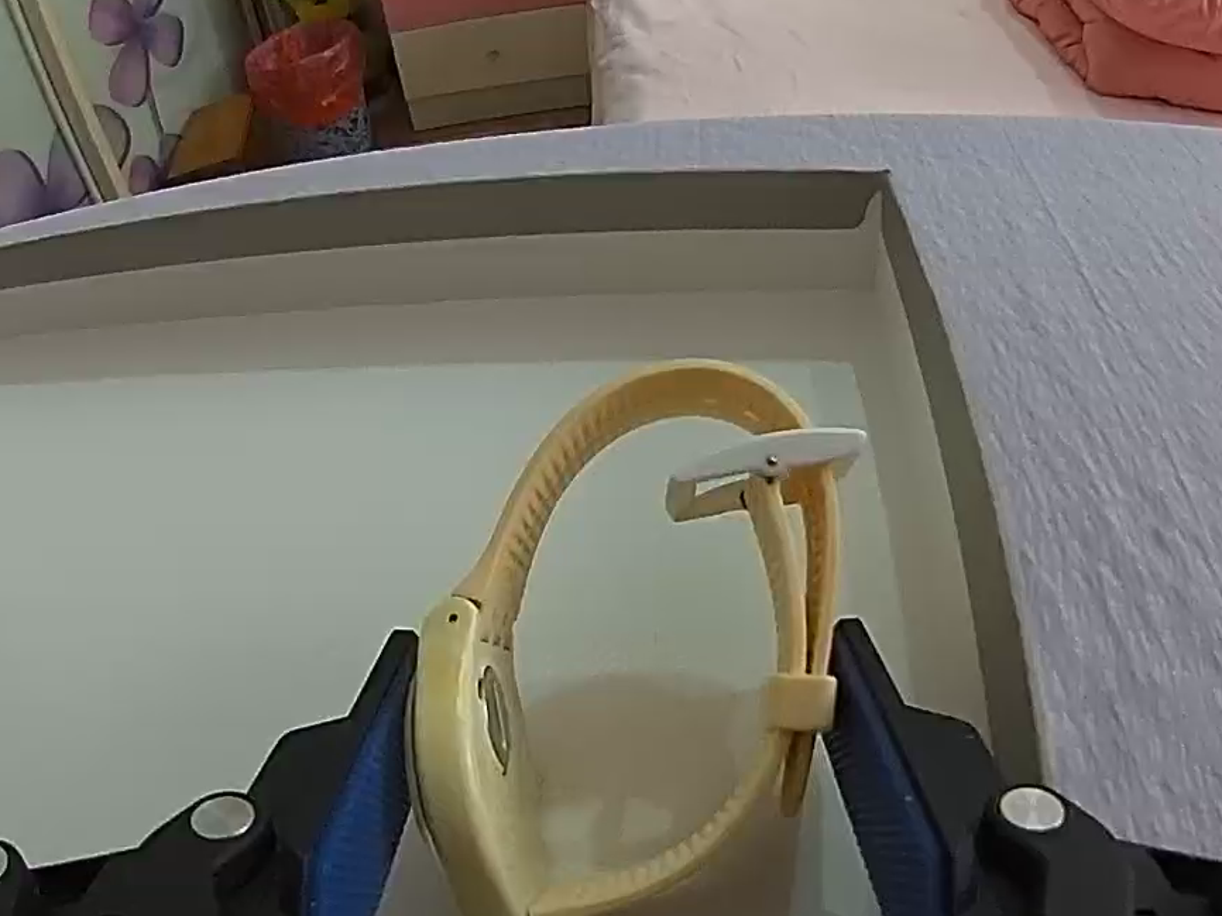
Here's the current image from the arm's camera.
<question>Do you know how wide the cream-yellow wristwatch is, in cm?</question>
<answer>5.1</answer>
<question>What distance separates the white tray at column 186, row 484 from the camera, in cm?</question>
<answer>18.3</answer>
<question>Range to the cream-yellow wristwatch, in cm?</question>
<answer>9.3</answer>
